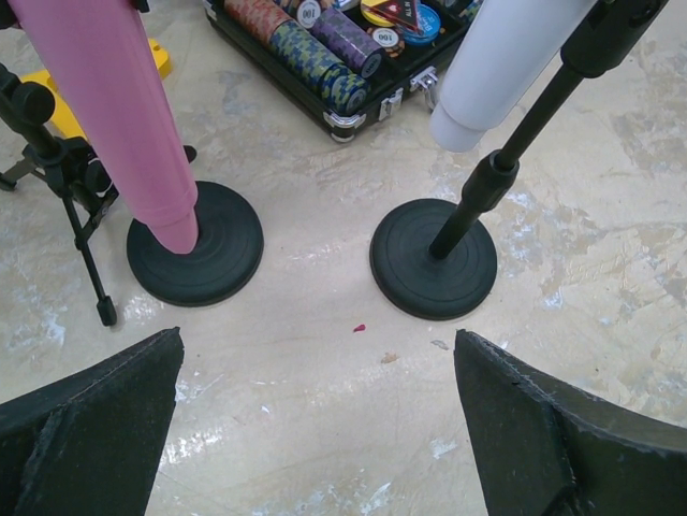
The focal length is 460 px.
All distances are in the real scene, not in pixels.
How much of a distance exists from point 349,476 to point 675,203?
40.8 centimetres

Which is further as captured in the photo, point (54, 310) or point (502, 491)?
point (54, 310)

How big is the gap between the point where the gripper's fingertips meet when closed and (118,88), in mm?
104

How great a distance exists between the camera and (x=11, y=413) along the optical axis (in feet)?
0.27

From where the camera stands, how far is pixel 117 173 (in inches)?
7.16

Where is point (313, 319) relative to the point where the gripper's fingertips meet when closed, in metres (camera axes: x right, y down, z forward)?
(-0.016, 0.024, 0.225)

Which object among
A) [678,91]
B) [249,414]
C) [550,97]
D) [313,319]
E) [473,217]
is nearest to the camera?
[550,97]

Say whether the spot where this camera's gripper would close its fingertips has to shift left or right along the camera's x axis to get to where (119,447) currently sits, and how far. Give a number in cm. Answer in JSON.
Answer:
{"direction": "left", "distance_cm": 4.2}

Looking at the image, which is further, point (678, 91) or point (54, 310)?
point (678, 91)

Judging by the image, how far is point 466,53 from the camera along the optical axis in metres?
0.18

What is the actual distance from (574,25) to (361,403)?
0.28 m

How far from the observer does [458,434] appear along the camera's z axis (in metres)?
0.35

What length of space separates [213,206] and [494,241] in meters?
0.25

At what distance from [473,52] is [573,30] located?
0.04 m

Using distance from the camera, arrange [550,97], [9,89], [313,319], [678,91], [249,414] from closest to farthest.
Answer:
[550,97]
[9,89]
[249,414]
[313,319]
[678,91]

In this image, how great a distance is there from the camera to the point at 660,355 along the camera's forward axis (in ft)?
1.28

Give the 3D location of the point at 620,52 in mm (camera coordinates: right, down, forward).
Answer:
(110, -81, 182)

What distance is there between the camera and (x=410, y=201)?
16.73 inches

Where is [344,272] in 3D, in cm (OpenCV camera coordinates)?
(0.0, 1.2, 39.1)

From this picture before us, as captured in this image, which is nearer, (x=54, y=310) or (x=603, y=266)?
(x=54, y=310)

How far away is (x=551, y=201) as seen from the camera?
441 millimetres

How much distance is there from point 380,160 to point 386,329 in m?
0.16

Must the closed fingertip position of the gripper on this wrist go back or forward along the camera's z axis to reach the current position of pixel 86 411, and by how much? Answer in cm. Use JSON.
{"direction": "back", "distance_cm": 5.9}

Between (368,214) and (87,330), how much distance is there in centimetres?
24.8

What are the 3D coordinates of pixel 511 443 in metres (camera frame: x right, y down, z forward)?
(0.037, 0.041, 0.100)

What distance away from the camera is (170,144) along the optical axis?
0.597 feet

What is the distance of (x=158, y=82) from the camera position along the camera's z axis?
0.540 ft
